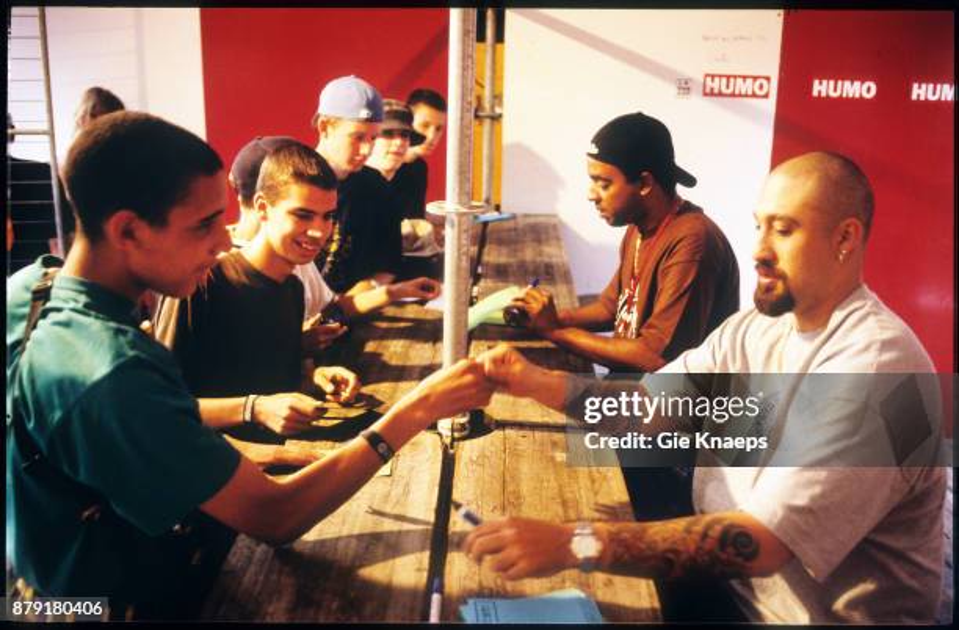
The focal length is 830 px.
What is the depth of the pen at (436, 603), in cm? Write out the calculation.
Opposite edges: (437, 577), (433, 623)
Physical size across the line of sight ≈ 7.6 cm
Size in pixels = sqrt((437 - 433)^2 + (623 - 577)^2) = 46 px
Distance = focal length * physical size / size in pixels = 830 * 7.6 / 46 = 137.1 cm
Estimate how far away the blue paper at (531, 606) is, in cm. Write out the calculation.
Opposite edges: (459, 606), (598, 606)
Physical size across the line of sight ≈ 23.2 cm
Size in pixels = 598 - 459 = 139 px
Distance = focal length * physical size / size in pixels = 830 * 23.2 / 139 = 138.5 cm
